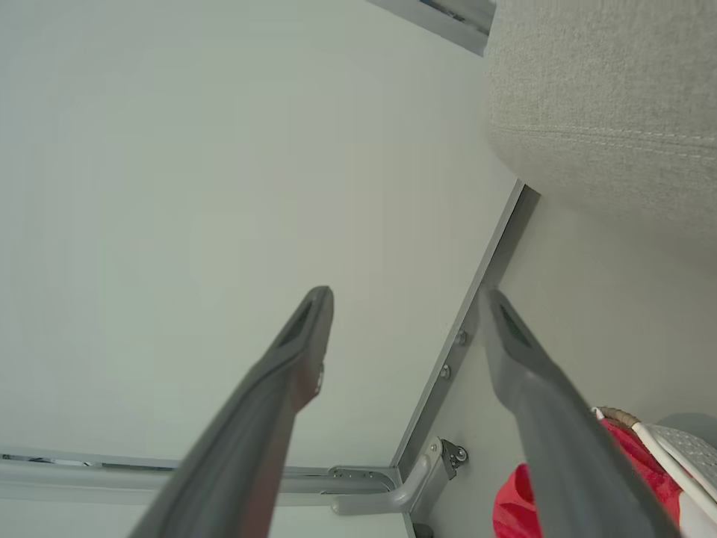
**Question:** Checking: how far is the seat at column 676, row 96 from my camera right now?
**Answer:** The seat at column 676, row 96 sits about 6.0in away.

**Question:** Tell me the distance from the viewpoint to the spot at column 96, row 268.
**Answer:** About 25.1in.

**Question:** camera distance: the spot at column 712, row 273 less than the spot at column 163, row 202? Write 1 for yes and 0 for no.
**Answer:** 1

